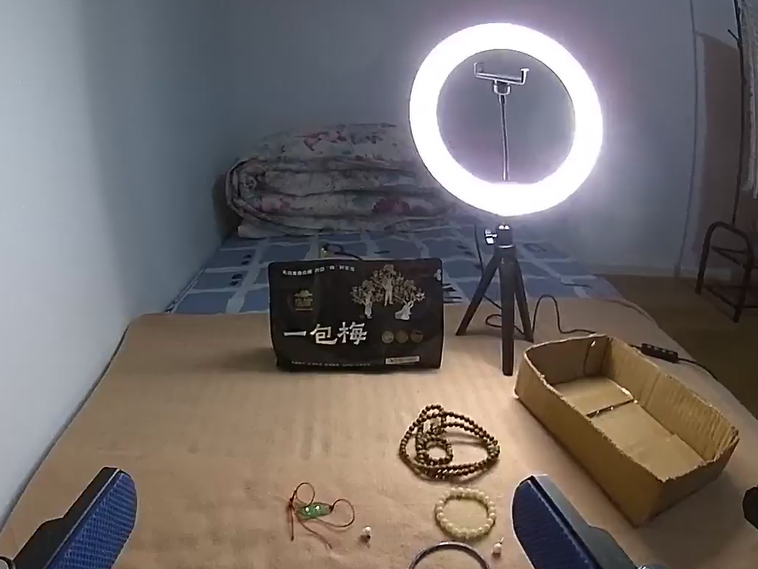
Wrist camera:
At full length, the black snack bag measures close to 235mm.
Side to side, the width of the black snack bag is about 147mm.
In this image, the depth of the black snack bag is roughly 620mm.
